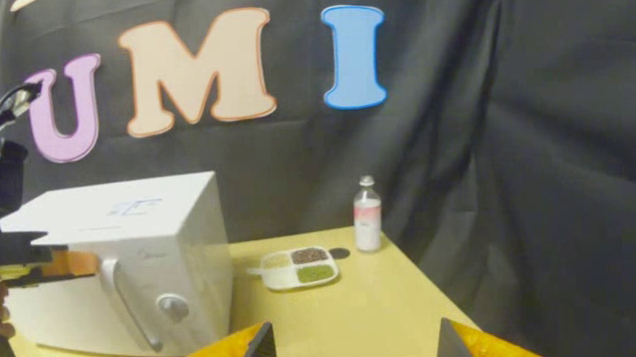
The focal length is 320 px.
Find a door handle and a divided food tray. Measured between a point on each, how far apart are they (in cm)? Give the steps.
Door handle: pixel (123, 305), depth ~ 29.5 cm
Divided food tray: pixel (300, 267), depth ~ 65.6 cm
Difference in the image plane ~ 17.2 cm
Depth difference = 65.6 - 29.5 = 36.1 cm
Distance = sqrt(difference in the image plane**2 + depth difference**2) = sqrt(17.2**2 + 36.1**2) = 40.0 cm
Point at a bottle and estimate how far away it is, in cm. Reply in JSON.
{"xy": [366, 214], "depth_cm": 69.3}
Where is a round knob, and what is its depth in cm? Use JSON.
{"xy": [171, 307], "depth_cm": 33.3}
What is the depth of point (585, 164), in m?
0.582
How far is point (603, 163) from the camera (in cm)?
53.7
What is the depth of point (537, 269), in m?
0.729
